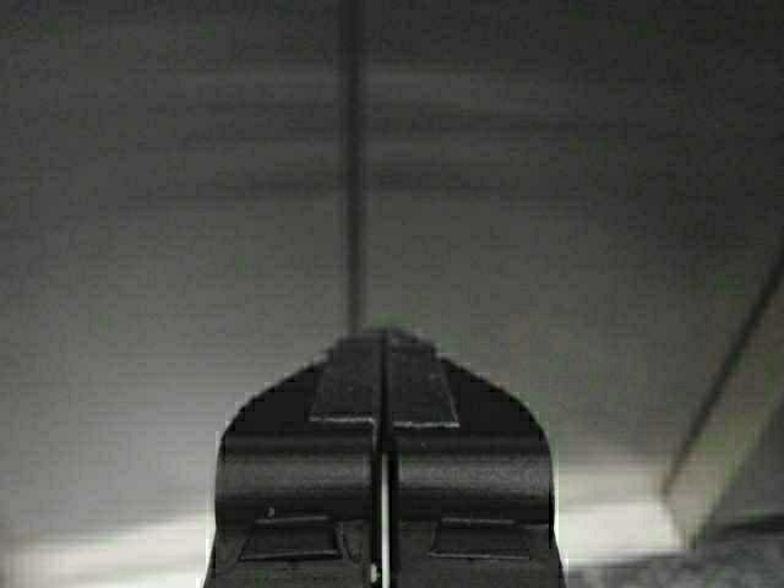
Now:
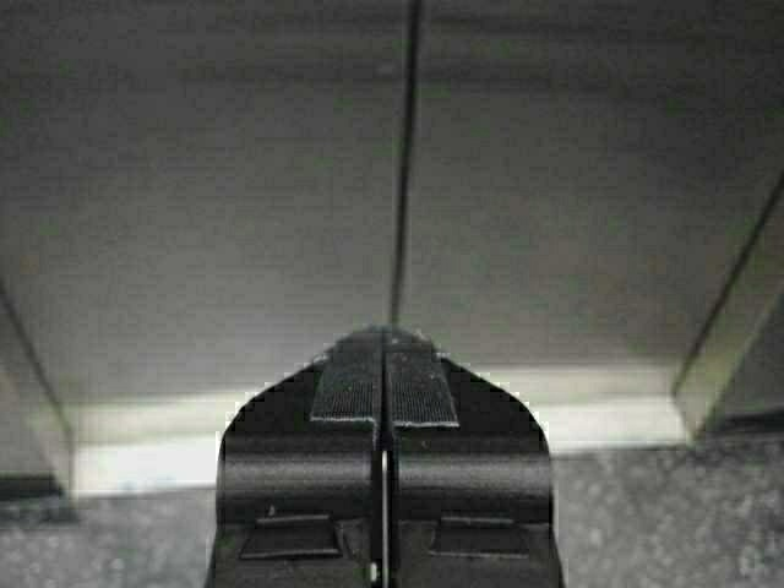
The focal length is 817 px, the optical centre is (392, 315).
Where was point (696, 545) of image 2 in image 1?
out of view
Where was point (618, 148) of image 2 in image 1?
[589, 246]
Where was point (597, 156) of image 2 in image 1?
[567, 254]
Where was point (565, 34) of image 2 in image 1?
[525, 137]
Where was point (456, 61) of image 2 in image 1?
[407, 169]
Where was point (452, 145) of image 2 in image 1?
[409, 251]
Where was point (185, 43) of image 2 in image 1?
[102, 165]
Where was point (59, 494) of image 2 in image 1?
out of view
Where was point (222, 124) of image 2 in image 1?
[152, 243]
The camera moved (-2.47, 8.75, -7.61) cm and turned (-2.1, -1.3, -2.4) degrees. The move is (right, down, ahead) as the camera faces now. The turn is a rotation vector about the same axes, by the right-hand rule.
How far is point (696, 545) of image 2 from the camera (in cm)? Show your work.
Match in image 1: out of view, so can't triangulate
Estimated depth ≈ 120.4 cm
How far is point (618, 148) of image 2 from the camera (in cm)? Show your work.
Match in image 1: (589, 246)
Lens distortion: small
Corrected for the turn = (589, 246) rotated by (2.1, 1.3, 2.4) degrees = (613, 224)
Shift in y = 224 - 148 = 76 px
Pixels from centre = 224 - 315 = -91 px
Depth = (focal length * move down - pixels from centre * move ahead) / shift = (817 * 8.75 - (-91) * (-7.61)) / 76 = (7148.75 - 692.51) / 76 = 6456.24 / 76 = 85.0 cm
